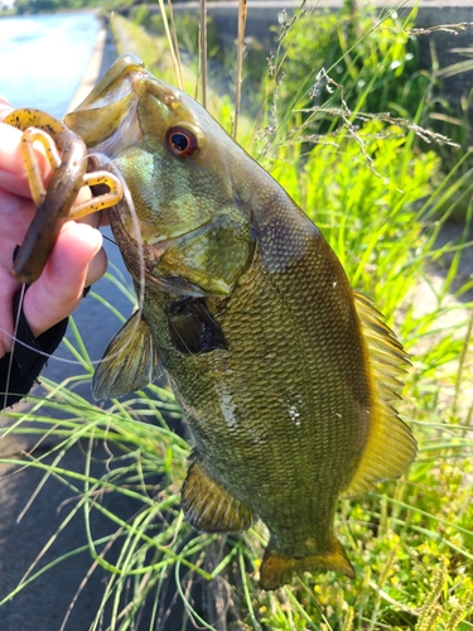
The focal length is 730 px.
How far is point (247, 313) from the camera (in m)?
0.401
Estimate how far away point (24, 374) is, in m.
0.440
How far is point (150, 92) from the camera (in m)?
0.367
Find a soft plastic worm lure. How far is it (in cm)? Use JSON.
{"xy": [58, 186], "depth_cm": 31.5}
